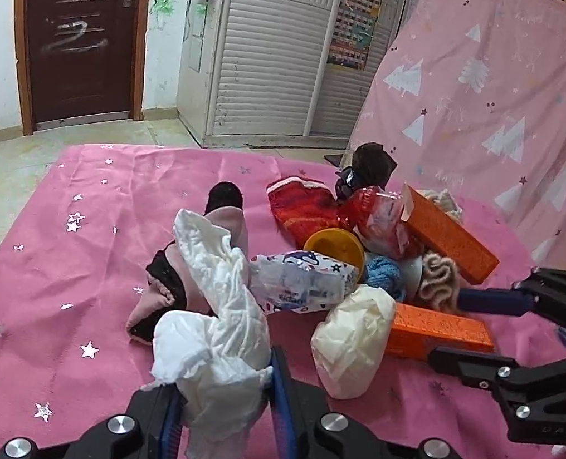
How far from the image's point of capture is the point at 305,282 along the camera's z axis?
16.9 centimetres

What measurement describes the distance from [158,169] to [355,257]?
0.635 ft

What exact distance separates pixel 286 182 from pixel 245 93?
188.6cm

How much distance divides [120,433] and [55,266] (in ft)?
0.54

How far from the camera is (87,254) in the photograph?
198 millimetres

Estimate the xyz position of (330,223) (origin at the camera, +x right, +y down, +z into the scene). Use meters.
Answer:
(0.036, -0.005, 0.262)

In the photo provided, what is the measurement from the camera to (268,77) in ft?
6.46

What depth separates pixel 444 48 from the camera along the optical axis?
136.7 cm

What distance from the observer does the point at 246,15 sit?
1.65 metres

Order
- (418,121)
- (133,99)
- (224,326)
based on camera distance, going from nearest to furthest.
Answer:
(224,326)
(418,121)
(133,99)

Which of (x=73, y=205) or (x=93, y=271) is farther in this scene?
(x=73, y=205)

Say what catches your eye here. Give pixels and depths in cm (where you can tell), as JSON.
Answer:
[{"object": "pink tablecloth", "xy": [47, 297], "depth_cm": 16.2}, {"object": "crumpled white tissue", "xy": [219, 336], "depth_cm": 9.4}, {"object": "printed tissue pack", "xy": [303, 280], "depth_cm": 16.9}, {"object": "pink-draped bed", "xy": [531, 102]}]

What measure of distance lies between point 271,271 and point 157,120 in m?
2.49

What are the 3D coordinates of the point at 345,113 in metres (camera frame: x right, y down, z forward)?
(0.488, -0.883, 2.471)

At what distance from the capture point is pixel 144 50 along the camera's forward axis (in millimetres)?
2004

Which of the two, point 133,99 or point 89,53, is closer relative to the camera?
point 89,53

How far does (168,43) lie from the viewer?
6.765 feet

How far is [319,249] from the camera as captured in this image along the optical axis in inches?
8.86
